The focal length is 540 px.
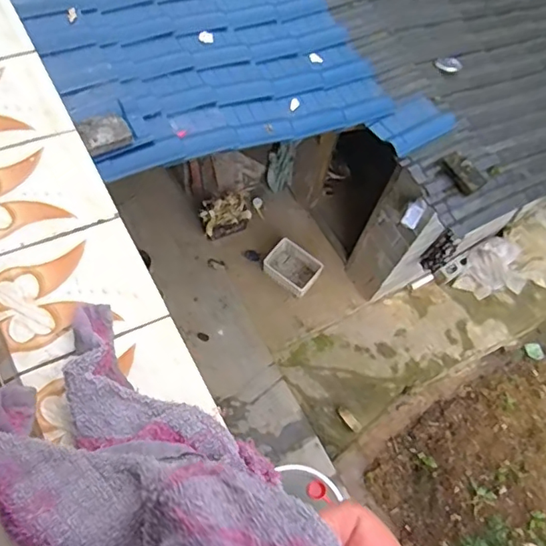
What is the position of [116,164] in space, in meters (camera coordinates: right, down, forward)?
(-0.669, -0.452, 2.274)

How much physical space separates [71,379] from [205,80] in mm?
2519

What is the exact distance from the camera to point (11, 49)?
497mm

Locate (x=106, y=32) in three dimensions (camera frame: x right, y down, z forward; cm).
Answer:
(-79.1, -111.3, 257.7)

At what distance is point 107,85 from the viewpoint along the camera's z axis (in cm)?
240.4

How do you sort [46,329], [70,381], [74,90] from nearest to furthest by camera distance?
[70,381], [46,329], [74,90]

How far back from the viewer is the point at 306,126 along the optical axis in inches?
109.19

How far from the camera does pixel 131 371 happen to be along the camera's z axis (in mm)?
381

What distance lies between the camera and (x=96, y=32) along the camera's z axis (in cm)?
255.2

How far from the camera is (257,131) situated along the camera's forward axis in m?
2.62

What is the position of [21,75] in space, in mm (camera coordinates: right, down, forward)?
(-228, -176, 481)

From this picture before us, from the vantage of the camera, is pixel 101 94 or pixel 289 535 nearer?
pixel 289 535

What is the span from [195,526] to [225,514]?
0.01 meters

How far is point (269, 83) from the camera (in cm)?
280.4

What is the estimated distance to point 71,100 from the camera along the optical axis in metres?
2.29

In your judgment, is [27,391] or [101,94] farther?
[101,94]

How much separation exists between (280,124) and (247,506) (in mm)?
2598

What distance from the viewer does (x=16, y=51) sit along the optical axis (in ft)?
1.64

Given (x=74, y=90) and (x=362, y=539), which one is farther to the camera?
(x=74, y=90)

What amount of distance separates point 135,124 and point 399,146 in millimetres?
1328

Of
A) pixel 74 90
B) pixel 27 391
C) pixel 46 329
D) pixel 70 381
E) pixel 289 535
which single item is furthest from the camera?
pixel 74 90

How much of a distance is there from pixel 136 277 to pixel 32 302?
8.2cm

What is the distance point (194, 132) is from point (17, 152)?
81.35 inches
